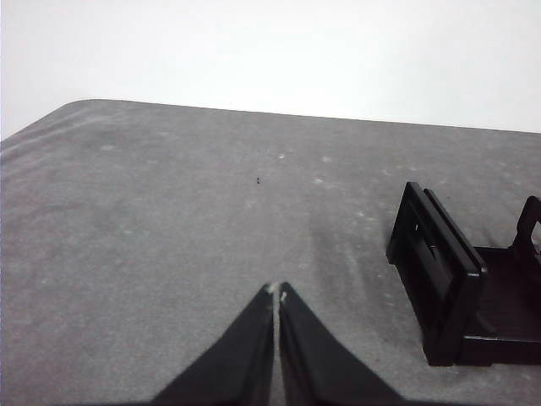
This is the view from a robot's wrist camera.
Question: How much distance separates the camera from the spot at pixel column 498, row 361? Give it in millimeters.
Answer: The spot at pixel column 498, row 361 sits about 264 millimetres away.

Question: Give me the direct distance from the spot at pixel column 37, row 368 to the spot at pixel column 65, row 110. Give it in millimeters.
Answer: Just about 542 millimetres.

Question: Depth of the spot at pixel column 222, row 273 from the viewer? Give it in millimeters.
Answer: The depth is 327 millimetres.

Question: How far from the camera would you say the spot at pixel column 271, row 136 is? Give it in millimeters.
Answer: Somewhere near 626 millimetres.

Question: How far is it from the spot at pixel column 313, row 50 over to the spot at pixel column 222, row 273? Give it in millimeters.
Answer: Estimated: 488 millimetres.

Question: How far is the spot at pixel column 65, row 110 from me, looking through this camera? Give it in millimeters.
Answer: 662 millimetres.

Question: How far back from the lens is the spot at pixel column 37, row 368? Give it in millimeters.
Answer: The camera is 239 millimetres from the spot at pixel column 37, row 368.

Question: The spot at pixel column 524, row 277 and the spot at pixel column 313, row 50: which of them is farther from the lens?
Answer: the spot at pixel column 313, row 50

